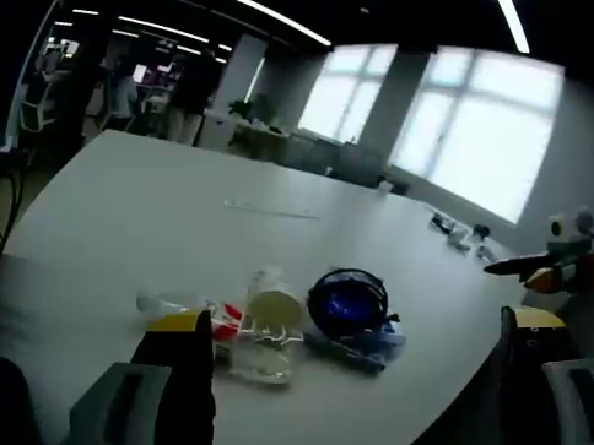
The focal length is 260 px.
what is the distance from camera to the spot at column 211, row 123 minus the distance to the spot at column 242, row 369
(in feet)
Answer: 8.8
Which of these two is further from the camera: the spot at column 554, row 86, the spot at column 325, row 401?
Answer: spot at column 554, row 86
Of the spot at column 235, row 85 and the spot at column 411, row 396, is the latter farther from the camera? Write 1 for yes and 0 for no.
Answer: 0
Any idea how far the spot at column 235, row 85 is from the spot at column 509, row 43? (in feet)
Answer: 16.4
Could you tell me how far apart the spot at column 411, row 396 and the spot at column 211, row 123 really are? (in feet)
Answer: 10.6
